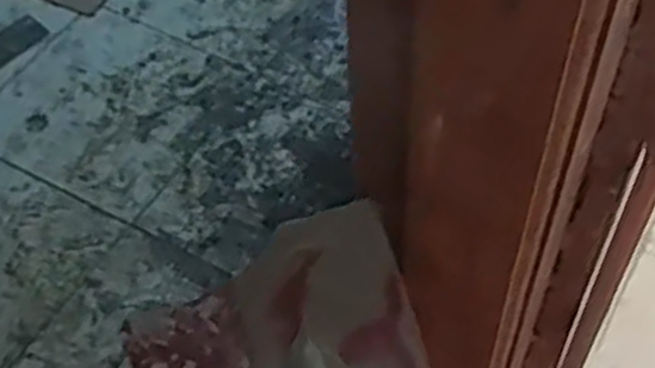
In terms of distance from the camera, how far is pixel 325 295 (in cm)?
41.7

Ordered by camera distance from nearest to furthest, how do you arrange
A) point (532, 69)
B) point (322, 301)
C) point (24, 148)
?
point (532, 69), point (322, 301), point (24, 148)

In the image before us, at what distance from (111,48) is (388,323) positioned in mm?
1821

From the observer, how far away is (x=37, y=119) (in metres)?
1.981

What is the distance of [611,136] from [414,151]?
87mm

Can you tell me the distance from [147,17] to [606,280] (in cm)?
186.3

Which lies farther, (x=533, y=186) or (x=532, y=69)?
(x=533, y=186)

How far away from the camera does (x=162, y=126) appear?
6.510 feet

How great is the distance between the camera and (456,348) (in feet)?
1.627

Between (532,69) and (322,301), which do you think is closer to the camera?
(532,69)

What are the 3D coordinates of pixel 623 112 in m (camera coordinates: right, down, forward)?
(0.126, -0.030, 0.370)

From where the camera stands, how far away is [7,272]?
1.778 metres

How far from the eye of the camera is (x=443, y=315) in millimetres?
469

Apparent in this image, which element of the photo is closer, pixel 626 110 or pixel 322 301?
pixel 626 110

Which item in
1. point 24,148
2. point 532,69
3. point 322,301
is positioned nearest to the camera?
point 532,69

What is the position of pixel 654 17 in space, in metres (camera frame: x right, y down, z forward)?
(0.124, -0.063, 0.331)

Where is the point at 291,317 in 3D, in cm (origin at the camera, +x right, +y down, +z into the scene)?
(-1.6, 6.4, 42.1)

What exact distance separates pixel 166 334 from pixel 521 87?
8.22 inches

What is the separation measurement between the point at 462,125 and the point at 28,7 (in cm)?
201.0

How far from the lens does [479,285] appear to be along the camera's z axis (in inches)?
17.09

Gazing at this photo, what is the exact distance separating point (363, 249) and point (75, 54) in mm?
1810

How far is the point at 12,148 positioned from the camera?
193.7cm

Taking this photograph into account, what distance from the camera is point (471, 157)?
0.369m
